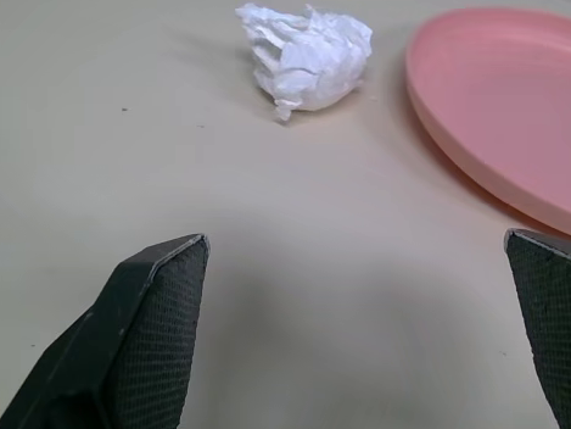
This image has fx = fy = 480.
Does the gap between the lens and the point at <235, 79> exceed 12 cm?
yes
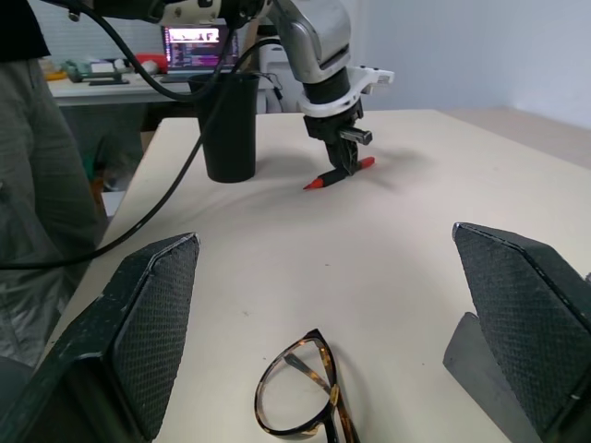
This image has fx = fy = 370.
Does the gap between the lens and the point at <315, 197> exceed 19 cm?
yes
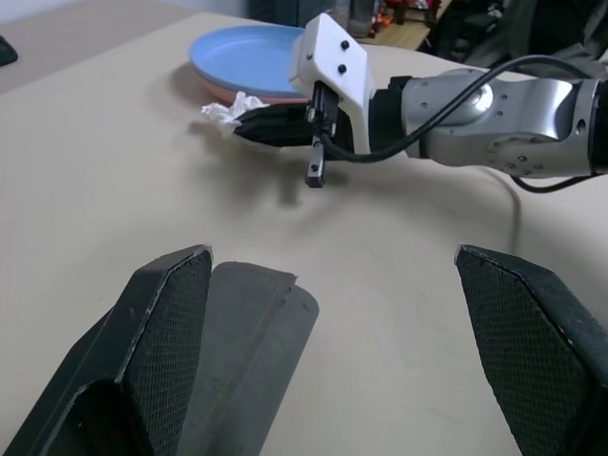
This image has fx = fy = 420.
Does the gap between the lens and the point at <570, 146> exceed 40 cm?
no
